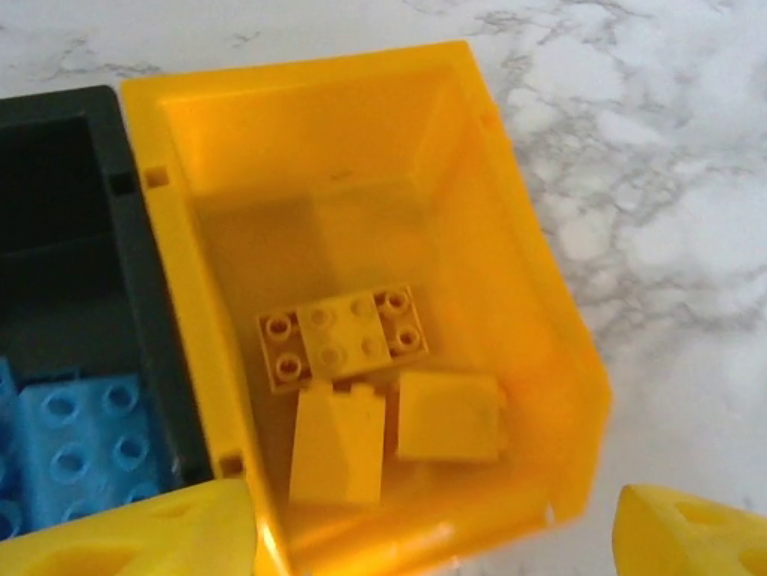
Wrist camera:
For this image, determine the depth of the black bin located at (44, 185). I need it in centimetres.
19.6 centimetres.

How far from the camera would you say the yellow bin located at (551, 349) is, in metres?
0.200 metres.

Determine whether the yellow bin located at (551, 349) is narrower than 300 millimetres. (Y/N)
Y.

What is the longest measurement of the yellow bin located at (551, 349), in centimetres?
18.2 centimetres.

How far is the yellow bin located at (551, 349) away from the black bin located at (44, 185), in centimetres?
18.1 centimetres.

